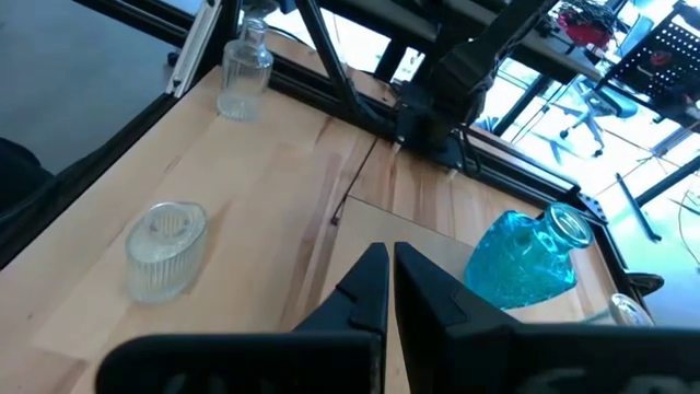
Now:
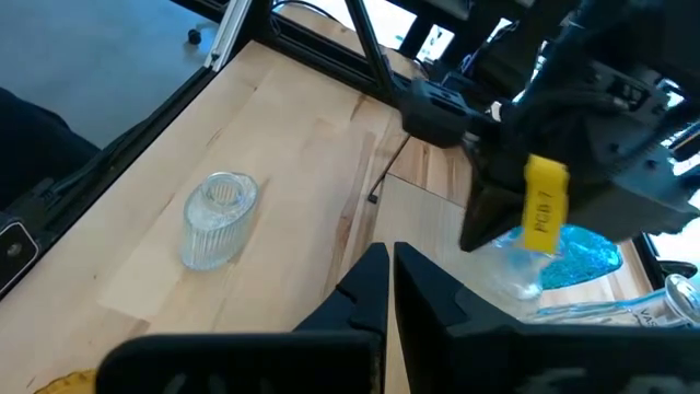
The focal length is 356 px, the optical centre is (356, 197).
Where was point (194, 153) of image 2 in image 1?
[149, 181]
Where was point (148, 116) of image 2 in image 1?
[102, 145]
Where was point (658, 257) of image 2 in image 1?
[627, 270]
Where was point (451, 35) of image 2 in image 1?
[422, 56]
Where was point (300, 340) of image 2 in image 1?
on the gripper
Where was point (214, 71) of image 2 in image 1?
[176, 97]
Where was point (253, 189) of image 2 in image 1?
[202, 218]
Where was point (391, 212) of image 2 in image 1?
[349, 236]
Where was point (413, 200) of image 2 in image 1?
[375, 223]
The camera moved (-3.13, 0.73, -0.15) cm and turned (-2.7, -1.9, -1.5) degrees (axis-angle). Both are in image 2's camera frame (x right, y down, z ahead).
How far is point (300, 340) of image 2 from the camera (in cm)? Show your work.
Match in image 1: it moves with the camera, so can't triangulate
Depth ~ 3.5 cm
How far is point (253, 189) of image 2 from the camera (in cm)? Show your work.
Match in image 1: (202, 218)
Lens distortion: small
Without the rotation = (202, 218) rotated by (2.7, 1.9, 1.5) degrees = (216, 197)
Disparity in x = 216 - 253 = -37 px
Pixels from centre = 216 - 356 = -140 px
Depth = (focal length * move right - pixels from centre * move ahead) / disparity = (356 * (-3.13) - (-140) * (-0.15)) / (-37) = (-1114.28 - 21) / (-37) = -1135.28 / (-37) = 30.7 cm
